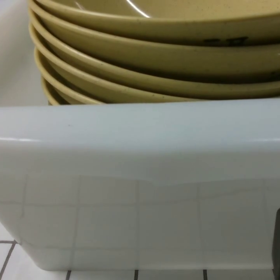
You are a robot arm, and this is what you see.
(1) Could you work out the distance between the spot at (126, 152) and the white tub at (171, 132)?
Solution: 1.8 cm
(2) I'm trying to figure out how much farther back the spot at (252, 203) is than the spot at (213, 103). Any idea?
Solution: 3.5 cm
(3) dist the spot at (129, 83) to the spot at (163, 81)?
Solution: 1.7 cm
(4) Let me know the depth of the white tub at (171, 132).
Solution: 12.7 cm
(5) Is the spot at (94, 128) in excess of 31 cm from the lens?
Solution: no
